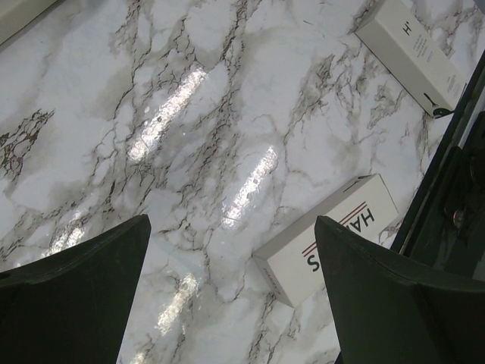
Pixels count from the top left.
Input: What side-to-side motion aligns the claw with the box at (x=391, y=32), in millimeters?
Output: Right 183 millimeters
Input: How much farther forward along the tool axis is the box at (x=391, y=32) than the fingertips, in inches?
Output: 11 inches
